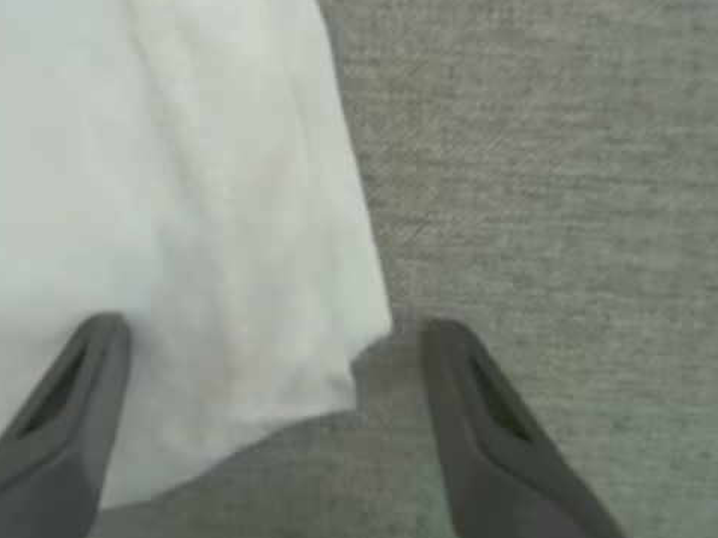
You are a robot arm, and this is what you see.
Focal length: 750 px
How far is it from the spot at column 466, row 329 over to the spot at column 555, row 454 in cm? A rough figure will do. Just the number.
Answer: 2
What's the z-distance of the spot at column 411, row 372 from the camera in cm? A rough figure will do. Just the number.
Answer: 10
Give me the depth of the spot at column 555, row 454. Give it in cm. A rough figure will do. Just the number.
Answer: 9
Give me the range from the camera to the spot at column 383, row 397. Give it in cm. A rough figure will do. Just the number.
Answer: 10
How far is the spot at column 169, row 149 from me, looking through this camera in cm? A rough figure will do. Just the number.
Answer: 9
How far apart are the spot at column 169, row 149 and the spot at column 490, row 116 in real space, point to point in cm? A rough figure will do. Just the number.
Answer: 4
